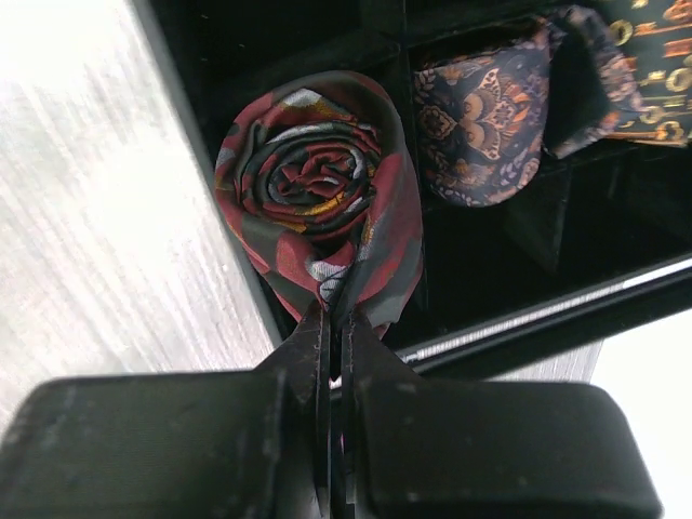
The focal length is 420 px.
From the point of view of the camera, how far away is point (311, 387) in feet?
0.241

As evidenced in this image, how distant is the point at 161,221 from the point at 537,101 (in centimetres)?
20.2

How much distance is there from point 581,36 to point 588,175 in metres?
0.129

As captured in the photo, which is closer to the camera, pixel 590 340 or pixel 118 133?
pixel 118 133

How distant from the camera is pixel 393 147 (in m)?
0.130

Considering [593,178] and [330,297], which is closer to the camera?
[330,297]

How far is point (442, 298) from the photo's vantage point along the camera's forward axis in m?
0.257

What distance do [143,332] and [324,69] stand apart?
0.679 feet

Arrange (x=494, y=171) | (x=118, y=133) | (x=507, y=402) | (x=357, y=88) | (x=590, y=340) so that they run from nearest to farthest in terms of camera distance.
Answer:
(x=507, y=402) < (x=357, y=88) < (x=494, y=171) < (x=118, y=133) < (x=590, y=340)

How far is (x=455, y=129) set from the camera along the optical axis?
0.178 m

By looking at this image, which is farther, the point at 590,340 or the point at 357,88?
the point at 590,340

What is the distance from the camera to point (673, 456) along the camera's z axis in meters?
0.568

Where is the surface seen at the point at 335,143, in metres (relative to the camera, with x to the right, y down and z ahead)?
(-0.004, -0.038, 0.139)

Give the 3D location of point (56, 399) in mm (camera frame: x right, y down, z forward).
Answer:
(-23, 11, 33)

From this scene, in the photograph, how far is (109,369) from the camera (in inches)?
11.35

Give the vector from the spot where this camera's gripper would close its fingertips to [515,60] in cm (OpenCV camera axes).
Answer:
(6.8, -9.5, 1.3)

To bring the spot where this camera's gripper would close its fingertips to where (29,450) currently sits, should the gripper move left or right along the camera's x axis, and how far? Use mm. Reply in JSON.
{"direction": "left", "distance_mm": 21}

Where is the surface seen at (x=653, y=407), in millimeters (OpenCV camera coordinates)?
(374, 181, 511)

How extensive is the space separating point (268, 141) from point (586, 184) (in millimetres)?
236

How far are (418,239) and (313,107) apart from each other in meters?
0.058

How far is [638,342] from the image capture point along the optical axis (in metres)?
0.449

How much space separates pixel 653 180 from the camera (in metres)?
0.270

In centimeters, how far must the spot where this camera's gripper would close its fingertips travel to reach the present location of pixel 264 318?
6.6

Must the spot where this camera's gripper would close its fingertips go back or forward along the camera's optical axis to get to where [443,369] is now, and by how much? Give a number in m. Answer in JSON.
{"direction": "forward", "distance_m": 0.095}

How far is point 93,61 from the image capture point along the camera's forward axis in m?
0.189

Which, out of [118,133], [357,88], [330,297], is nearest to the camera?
[330,297]

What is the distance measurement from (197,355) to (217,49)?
203 mm
